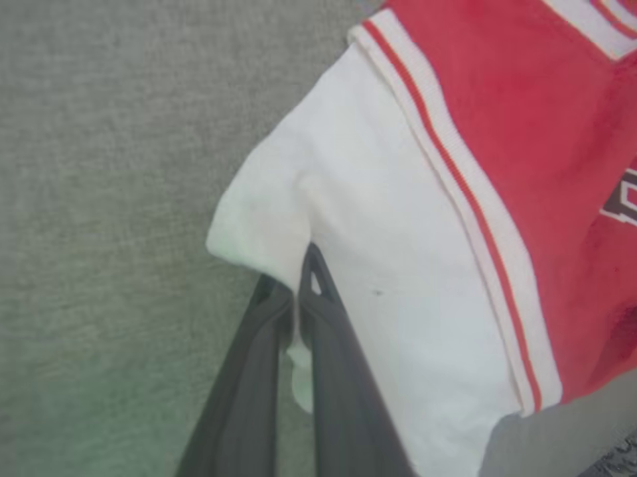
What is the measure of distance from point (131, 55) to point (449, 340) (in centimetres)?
14.3

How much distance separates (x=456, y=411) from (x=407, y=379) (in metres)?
0.024

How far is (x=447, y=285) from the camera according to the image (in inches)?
4.85

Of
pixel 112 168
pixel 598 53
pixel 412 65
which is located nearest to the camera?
pixel 112 168

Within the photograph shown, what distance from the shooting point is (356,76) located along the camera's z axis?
0.114 meters

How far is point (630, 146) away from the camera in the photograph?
0.138 metres

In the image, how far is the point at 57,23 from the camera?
8.7cm

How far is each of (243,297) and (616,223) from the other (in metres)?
0.159

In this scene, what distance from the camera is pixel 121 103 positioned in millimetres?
92

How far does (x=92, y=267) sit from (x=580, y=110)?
19.6cm

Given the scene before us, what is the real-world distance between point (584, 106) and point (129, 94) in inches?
7.10

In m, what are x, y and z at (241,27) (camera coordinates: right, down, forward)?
(-0.025, -0.069, 0.103)

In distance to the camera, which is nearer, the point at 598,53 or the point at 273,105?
the point at 273,105

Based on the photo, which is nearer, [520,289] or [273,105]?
[273,105]

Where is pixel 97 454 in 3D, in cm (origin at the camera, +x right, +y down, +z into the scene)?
(-6.4, 6.3, 9.1)

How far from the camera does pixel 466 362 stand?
0.124 metres

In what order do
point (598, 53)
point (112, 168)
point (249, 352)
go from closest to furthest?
1. point (249, 352)
2. point (112, 168)
3. point (598, 53)

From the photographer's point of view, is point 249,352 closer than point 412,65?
Yes

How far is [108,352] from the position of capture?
0.091m

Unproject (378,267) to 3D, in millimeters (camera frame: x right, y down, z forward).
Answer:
(21, 10, 115)

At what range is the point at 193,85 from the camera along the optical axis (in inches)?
3.86

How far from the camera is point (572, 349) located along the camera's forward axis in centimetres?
13.5
